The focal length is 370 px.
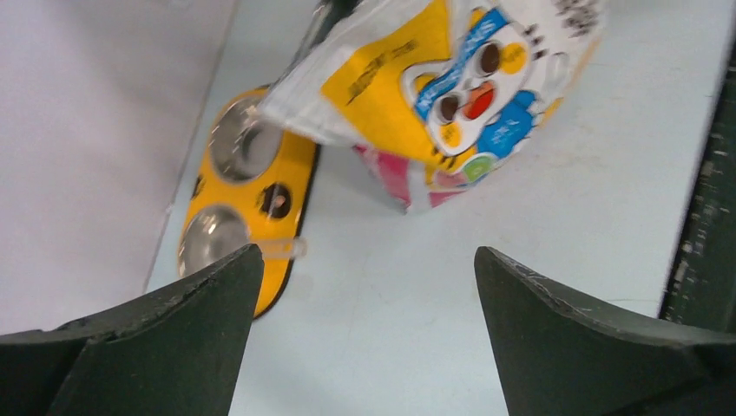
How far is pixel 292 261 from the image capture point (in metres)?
0.54

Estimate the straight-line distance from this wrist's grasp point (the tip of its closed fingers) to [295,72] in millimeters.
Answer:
127

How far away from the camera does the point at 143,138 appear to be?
61.5 cm

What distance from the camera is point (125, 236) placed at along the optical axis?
626 millimetres

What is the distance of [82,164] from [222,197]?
0.705ft

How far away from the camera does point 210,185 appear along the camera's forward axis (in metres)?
0.56

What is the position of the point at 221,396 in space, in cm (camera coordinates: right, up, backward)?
(-4.5, -5.6, -11.1)

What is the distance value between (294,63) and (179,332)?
17.9cm

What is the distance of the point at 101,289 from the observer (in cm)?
61.2

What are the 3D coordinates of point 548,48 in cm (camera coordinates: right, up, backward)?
(13.9, 12.5, -28.8)

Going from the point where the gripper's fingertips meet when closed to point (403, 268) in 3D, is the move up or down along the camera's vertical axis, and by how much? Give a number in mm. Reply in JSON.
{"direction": "down", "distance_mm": 56}

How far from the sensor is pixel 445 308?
43.7 cm

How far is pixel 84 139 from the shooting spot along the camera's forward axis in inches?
21.39

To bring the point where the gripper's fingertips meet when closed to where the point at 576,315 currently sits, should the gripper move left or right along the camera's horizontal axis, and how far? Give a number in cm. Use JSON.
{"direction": "right", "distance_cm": 4.6}

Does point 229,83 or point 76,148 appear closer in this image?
point 76,148

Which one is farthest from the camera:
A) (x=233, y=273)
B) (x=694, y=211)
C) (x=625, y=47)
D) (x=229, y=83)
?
(x=229, y=83)

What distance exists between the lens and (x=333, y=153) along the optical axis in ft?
1.76

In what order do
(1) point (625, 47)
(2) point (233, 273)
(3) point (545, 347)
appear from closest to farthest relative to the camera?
(3) point (545, 347) < (2) point (233, 273) < (1) point (625, 47)

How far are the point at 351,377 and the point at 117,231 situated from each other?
457 millimetres

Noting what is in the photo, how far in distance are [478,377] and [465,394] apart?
2.5cm

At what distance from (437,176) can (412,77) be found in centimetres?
10.2

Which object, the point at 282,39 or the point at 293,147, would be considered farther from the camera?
the point at 282,39

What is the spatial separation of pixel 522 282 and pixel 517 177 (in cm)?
35.3

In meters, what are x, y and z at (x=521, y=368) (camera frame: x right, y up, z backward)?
(0.042, -0.045, -0.104)

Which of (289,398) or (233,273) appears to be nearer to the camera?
(233,273)

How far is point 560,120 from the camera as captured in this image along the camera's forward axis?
41.8 cm

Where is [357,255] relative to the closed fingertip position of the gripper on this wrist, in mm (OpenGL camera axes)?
(-16, -44, -347)
